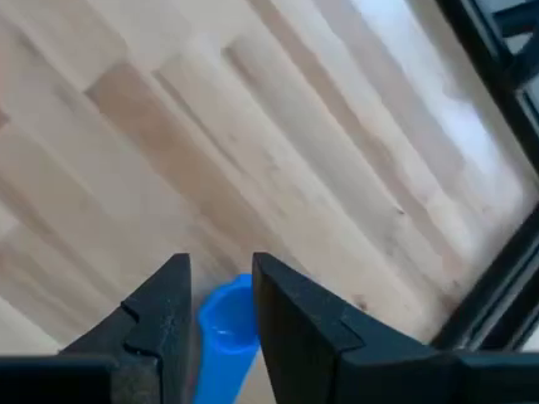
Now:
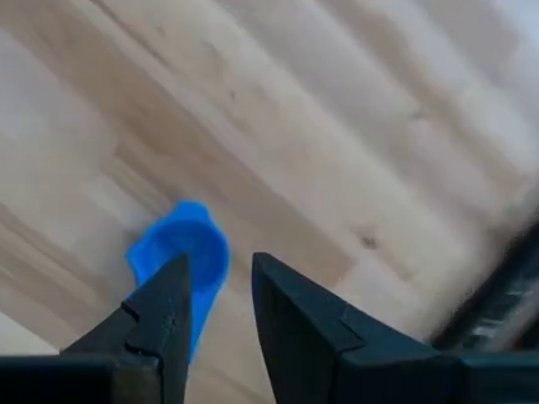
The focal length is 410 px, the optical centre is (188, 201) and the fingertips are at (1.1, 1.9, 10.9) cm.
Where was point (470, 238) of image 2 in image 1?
[430, 304]
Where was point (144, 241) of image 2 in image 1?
[207, 305]
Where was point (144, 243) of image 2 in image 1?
[207, 308]
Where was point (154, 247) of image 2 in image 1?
[215, 311]
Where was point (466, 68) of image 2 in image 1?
[433, 181]
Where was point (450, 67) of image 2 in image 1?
[423, 180]
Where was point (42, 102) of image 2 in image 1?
[139, 188]
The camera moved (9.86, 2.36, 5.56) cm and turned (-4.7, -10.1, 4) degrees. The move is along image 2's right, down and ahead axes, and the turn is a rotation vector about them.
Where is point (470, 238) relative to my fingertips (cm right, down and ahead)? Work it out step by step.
Match in image 1: (430, 304)
Lens distortion: small
With the camera's turn undone = (430, 304) rotated by (4.7, 10.1, -4) degrees = (541, 258)
Shift in x = 541 − 470 = 71 px
Pixels from centre = 541 − 188 = 353 px
Depth = (focal length × move right − pixels from centre × move ahead) / shift = (410 × 9.86 − 353 × 5.56) / 71 = (4042.6 − 1962.68) / 71 = 2079.92 / 71 = 29.3 cm
Right of the camera ≈ 20.4 cm
Down from the camera ≈ 2.7 cm
Offset = (right, down, depth) − fingertips = (20.4, 2.7, 29.3) − (1.1, 1.9, 10.9) = (19.3, 0.8, 18.4) cm
Between the fingers? no
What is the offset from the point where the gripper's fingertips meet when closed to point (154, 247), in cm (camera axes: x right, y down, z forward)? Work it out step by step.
Match in image 1: (215, 311)
Lens distortion: small
With the camera's turn undone = (215, 311) rotated by (4.7, 10.1, -4) degrees = (295, 274)
Shift in x = 295 − 154 = 141 px
Pixels from centre = 295 − 188 = 107 px
Depth = (focal length × move right − pixels from centre × move ahead) / shift = (410 × 9.86 − 107 × 5.56) / 141 = (4042.6 − 594.92) / 141 = 3447.68 / 141 = 24.5 cm
Right of the camera = (x − centre x) × depth / focal length = (154 − 188) × 24.5 / 410 = -2.0 cm
Down from the camera = (y − centre y) × depth / focal length = (247 − 201) × 24.5 / 410 = 2.7 cm
Offset = (right, down, depth) − fingertips = (-2.0, 2.7, 24.5) − (1.1, 1.9, 10.9) = (-3.1, 0.8, 13.6) cm
Between the fingers? no
